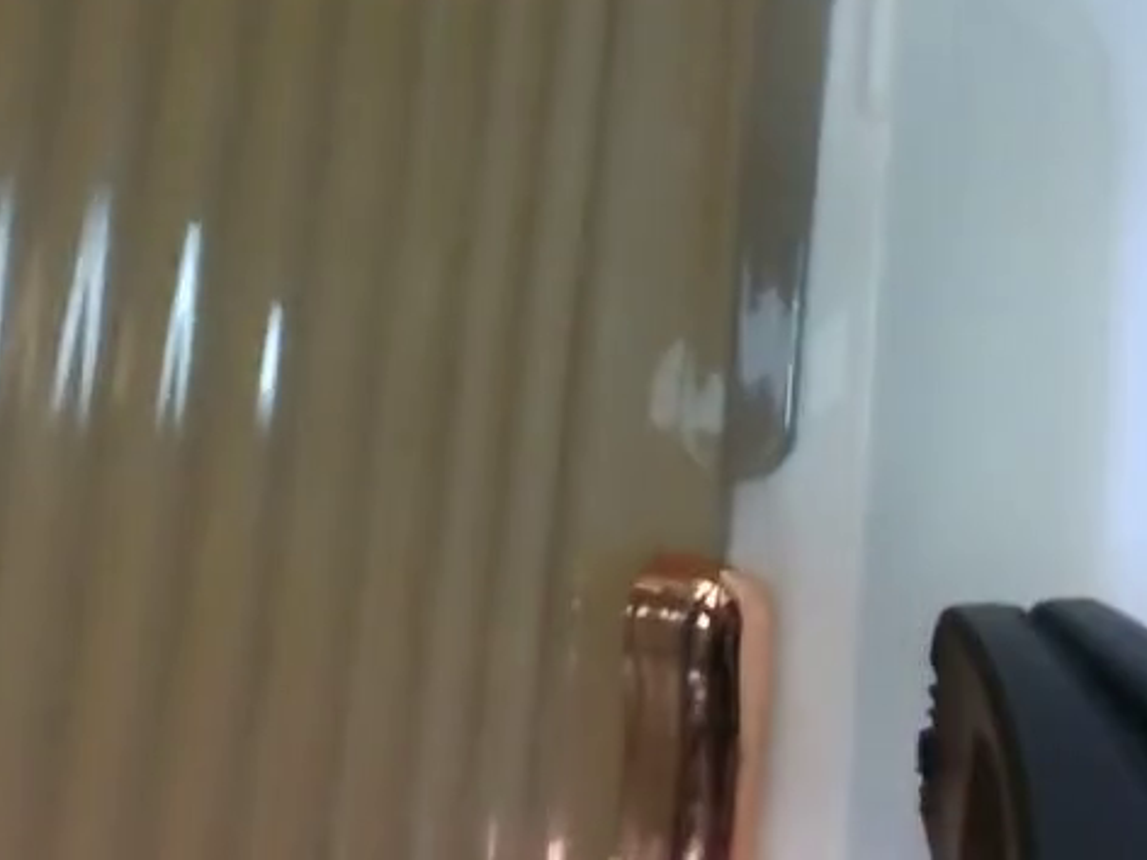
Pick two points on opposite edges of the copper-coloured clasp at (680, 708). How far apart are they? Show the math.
True size ≈ 1.3 cm
Opposite edges: (623, 706), (740, 712)
Size in the image = √((740 − 623)² + (712 − 706)²) = 117 px
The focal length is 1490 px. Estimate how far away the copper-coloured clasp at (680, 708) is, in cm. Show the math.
Depth = focal length × true size ÷ size in the image = 1490 × 1.3 ÷ 117 = 16.6 cm
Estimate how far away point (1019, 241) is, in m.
0.26
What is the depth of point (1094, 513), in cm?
25.7
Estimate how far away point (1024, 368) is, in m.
0.26
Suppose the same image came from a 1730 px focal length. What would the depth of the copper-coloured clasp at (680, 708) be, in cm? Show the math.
Depth = focal length × true size ÷ size in the image = 1730 × 1.3 ÷ 117 = 19.2 cm
